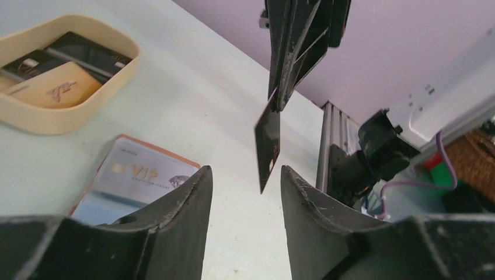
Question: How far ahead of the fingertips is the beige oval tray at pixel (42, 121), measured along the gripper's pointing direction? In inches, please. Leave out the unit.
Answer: 3.2

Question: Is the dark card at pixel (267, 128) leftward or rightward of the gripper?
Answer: right

